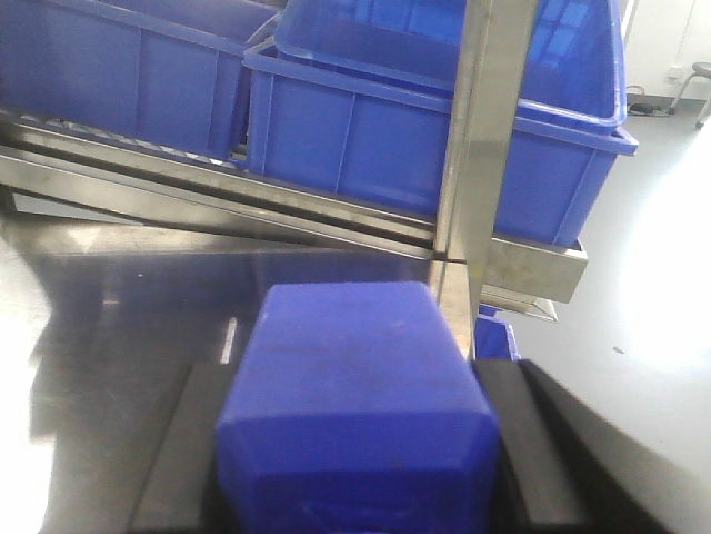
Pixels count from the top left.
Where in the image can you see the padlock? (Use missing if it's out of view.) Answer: missing
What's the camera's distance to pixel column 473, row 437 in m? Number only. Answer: 0.078
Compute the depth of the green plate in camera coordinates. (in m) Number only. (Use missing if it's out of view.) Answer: missing
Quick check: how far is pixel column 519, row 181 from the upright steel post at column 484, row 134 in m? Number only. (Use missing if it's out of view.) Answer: 0.126
